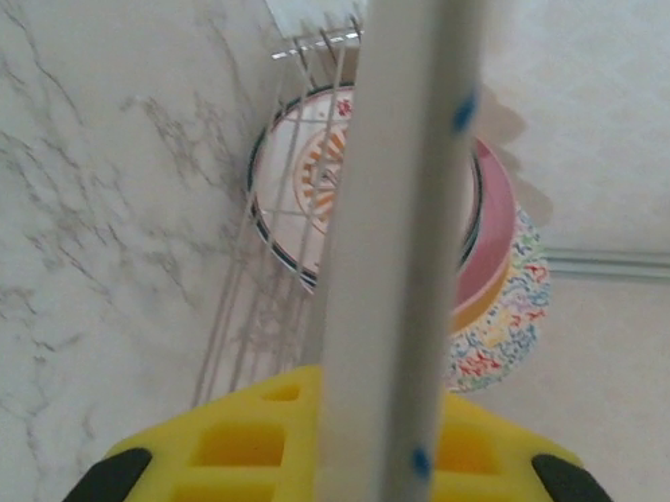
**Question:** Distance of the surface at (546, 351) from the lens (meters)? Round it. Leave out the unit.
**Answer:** 0.77

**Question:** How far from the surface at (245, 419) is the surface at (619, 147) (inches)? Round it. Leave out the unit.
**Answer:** 22

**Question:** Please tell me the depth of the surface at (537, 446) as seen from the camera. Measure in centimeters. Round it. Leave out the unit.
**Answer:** 7

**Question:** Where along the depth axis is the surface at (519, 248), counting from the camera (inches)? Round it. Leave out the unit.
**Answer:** 23

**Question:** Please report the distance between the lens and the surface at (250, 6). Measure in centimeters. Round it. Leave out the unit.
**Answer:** 42

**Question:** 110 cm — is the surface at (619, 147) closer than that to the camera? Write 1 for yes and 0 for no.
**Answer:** 1

